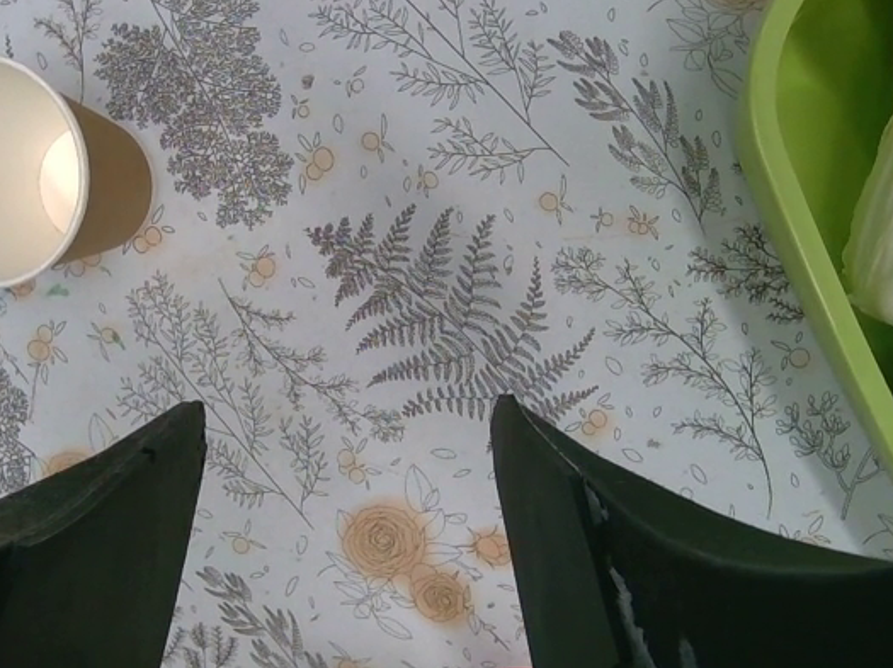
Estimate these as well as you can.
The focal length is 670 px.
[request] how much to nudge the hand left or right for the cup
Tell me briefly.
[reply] Maybe 0.16m left.
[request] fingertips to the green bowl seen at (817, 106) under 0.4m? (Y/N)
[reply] Y
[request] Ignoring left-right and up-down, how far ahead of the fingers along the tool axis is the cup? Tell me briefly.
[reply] The cup: 0.18m.
